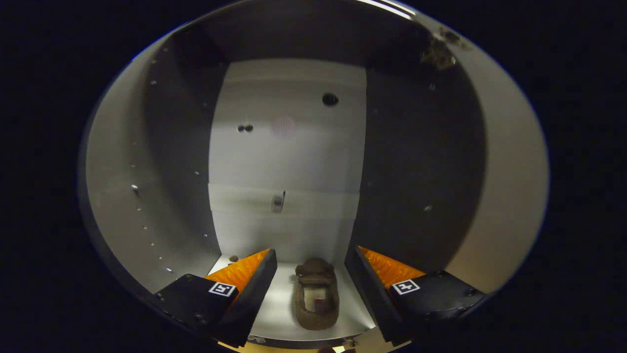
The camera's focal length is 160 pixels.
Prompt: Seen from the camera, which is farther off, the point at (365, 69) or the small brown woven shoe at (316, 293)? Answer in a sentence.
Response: The point at (365, 69) is more distant.

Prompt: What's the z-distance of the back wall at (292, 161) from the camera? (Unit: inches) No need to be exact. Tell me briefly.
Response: Close to 13 inches.

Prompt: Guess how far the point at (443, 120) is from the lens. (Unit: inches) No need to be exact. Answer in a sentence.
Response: It's 5 inches away.

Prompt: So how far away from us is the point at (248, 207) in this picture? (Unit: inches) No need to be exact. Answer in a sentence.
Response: It's about 13 inches away.

